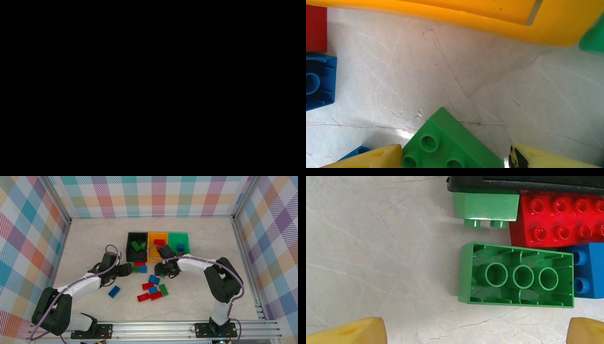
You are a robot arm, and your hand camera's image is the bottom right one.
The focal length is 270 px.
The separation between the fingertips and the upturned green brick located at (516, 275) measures 68 millimeters.
